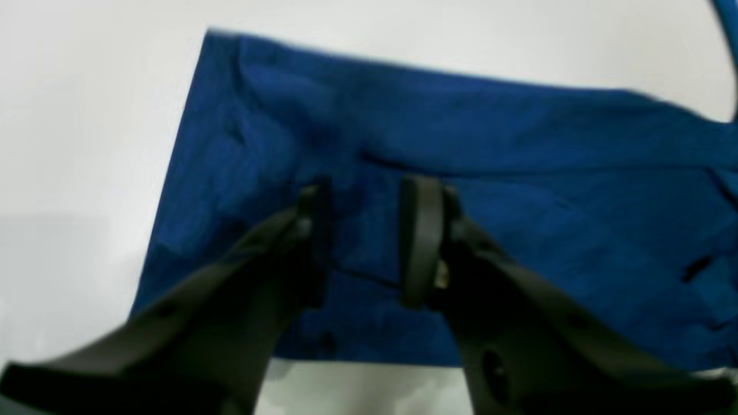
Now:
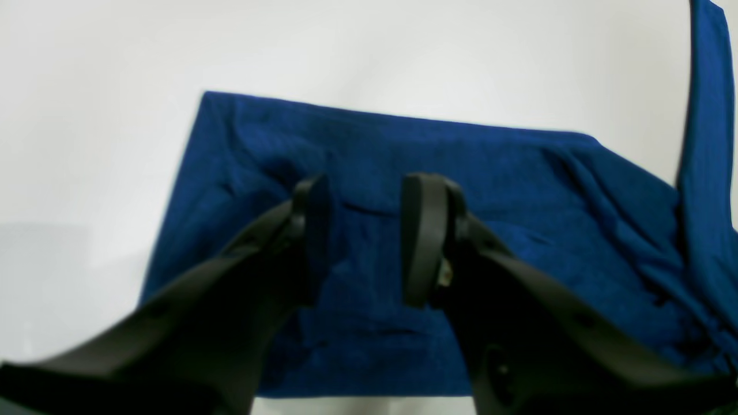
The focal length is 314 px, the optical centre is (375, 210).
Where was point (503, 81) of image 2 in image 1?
[524, 35]
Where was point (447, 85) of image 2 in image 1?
[465, 37]
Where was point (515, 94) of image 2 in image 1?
[536, 49]
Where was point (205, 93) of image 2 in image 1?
[208, 34]
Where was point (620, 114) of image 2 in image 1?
[646, 76]
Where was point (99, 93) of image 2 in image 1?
[99, 34]
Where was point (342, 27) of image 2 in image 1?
out of view
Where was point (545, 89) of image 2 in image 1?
[568, 46]
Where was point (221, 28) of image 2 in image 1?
out of view
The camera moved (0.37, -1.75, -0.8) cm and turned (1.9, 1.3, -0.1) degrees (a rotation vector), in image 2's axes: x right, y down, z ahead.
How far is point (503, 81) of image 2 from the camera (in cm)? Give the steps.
In image 1: (524, 35)
Lens distortion: small
With the camera's turn undone = (524, 35) rotated by (-1.9, -1.3, 0.1) degrees = (513, 50)
Disparity in y = 50 - 81 = -31 px
Pixels from centre = 50 - 210 = -160 px
Depth = (focal length * move down - pixels from centre * move ahead) / disparity = (314 * (-1.75) - (-160) * (-0.8)) / (-31) = (-549.5 - 128) / (-31) = -677.5 / (-31) = 21.9 cm
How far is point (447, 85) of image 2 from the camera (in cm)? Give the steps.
In image 1: (465, 37)
Lens distortion: small
With the camera's turn undone = (465, 37) rotated by (-1.9, -1.3, 0.1) degrees = (456, 51)
Disparity in y = 51 - 85 = -34 px
Pixels from centre = 51 - 210 = -159 px
Depth = (focal length * move down - pixels from centre * move ahead) / disparity = (314 * (-1.75) - (-159) * (-0.8)) / (-34) = (-549.5 - 127.2) / (-34) = -676.7 / (-34) = 19.9 cm
